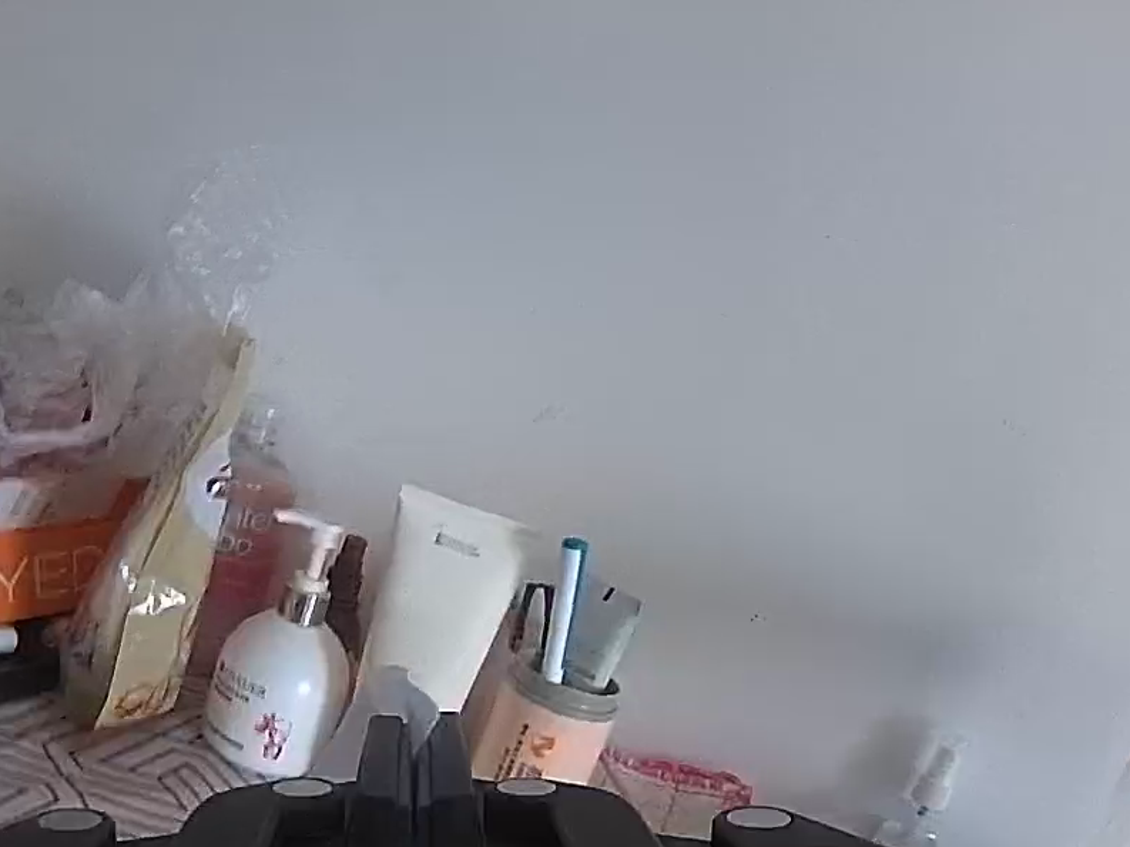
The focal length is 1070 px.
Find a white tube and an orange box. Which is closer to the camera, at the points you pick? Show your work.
White tube: pixel (460, 562), depth ≈ 53.9 cm
Orange box: pixel (16, 575), depth ≈ 59.6 cm
Comparison: 53.9 < 59.6
Closer: white tube
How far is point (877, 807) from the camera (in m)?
0.57
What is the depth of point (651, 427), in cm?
61.8
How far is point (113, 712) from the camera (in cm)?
52.0
